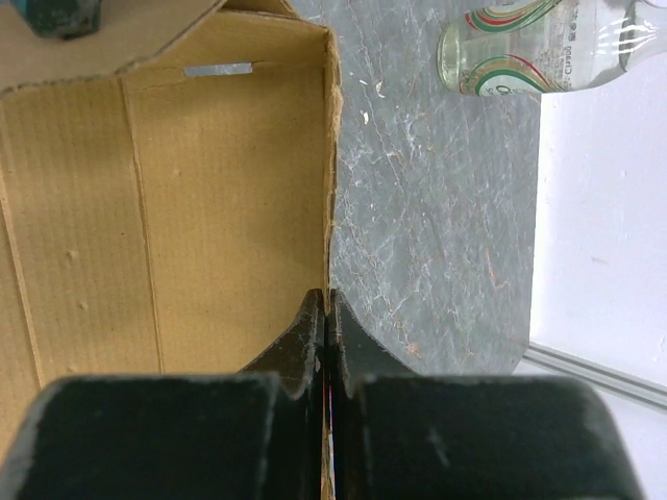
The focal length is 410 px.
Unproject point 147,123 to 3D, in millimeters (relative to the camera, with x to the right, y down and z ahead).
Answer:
(-78, -54, 171)

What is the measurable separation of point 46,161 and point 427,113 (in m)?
0.28

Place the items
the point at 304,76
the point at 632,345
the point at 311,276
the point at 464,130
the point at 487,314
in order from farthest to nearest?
the point at 632,345
the point at 487,314
the point at 464,130
the point at 311,276
the point at 304,76

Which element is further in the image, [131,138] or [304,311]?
[131,138]

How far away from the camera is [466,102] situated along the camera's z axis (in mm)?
381

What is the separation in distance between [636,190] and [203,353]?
57.3 cm

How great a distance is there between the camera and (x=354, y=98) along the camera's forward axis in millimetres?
273

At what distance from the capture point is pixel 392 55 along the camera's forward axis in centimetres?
29.2

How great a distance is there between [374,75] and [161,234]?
0.18 metres

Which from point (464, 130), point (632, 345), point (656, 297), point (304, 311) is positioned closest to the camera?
point (304, 311)

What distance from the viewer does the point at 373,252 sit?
1.061ft

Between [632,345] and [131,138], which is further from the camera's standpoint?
[632,345]

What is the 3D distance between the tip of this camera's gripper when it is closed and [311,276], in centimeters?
3.5

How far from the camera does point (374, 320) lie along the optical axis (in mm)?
344

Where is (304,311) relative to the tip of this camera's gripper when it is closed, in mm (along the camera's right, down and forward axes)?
(-6, 0, -29)

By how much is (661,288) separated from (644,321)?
6.5 centimetres

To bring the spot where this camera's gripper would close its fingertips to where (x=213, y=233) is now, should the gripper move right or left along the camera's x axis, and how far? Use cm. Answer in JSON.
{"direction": "left", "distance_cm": 5.3}

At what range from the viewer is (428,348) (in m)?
0.43

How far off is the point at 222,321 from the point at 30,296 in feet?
0.26

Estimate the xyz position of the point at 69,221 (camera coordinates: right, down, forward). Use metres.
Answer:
(-0.107, -0.012, 0.165)

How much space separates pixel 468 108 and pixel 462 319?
236mm

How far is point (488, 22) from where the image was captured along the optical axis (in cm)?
29.7

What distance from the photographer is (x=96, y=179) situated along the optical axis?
16.9 centimetres

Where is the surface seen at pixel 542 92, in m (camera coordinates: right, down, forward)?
(0.156, -0.118, 0.299)

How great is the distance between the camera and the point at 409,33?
300 millimetres

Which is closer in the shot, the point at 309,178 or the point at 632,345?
the point at 309,178

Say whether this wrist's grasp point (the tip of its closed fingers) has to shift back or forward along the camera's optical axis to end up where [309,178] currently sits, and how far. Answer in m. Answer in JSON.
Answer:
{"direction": "forward", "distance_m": 0.023}
